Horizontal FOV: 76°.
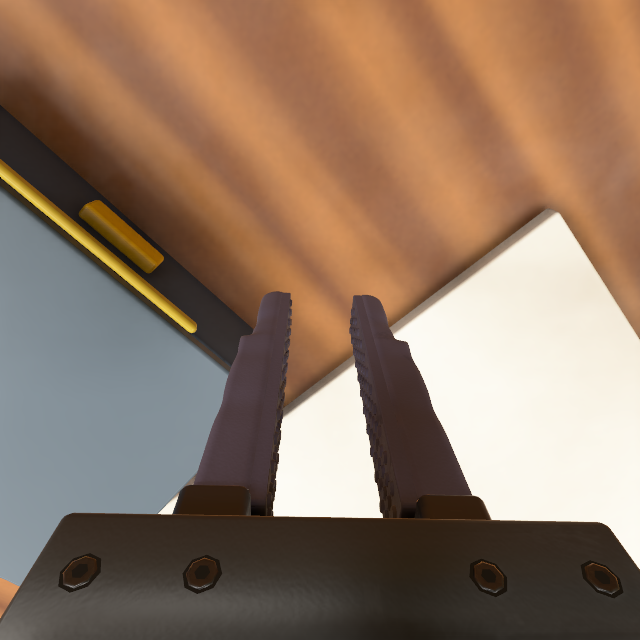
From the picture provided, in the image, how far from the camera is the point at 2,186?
0.511 feet

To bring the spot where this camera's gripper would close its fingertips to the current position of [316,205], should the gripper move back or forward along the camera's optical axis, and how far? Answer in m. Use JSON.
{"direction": "forward", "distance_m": 0.051}

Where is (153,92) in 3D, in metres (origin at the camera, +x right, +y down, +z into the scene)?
(-0.079, -0.108, 0.194)

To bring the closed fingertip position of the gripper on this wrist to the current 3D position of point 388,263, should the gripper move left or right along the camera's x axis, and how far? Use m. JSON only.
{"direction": "right", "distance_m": 0.039}

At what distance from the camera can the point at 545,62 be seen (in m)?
0.190

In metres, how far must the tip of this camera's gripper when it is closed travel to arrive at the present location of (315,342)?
0.091

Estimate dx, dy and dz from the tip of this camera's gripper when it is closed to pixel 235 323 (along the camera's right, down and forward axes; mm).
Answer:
(-49, 5, 69)

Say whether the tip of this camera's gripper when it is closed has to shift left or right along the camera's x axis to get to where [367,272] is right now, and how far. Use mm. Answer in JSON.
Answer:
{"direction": "right", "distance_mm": 27}

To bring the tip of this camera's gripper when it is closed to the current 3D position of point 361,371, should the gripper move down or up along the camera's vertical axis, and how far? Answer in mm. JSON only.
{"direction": "down", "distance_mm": 20}

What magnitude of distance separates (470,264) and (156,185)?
0.580 ft

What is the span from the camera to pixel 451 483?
0.262ft

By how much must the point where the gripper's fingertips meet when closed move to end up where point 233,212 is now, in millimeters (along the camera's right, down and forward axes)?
(-47, -54, 52)

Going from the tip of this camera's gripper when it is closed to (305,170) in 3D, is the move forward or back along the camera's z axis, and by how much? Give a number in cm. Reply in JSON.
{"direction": "forward", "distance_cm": 4.2}

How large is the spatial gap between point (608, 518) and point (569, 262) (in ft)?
0.745

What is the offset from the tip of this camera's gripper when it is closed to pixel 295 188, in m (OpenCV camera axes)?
(-0.013, -0.066, 0.046)

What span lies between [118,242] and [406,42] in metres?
0.161

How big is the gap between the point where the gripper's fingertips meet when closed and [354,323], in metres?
0.021

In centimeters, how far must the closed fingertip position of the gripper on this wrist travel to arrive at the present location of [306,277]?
7.3

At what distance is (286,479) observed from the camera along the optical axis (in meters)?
0.295

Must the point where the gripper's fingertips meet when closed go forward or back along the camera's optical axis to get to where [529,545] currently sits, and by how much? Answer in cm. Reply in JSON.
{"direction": "back", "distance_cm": 11.0}
